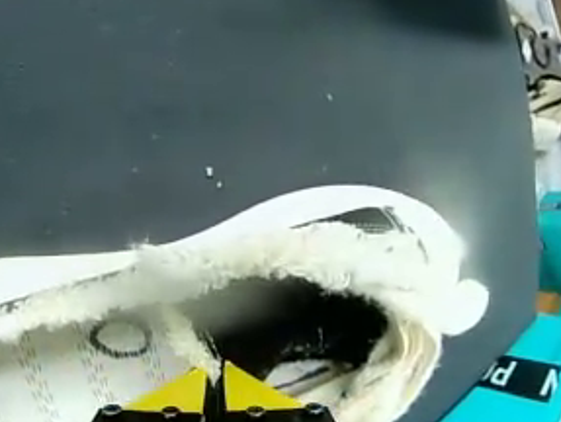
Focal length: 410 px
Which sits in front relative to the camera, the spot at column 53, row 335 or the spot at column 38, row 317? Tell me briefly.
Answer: Should be the spot at column 38, row 317.
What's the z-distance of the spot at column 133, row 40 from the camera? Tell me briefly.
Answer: Approximately 15.5 cm.
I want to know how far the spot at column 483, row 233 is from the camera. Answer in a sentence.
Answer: It's roughly 31.7 cm from the lens.
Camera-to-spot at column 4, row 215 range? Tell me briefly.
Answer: Looks like 13.1 cm.
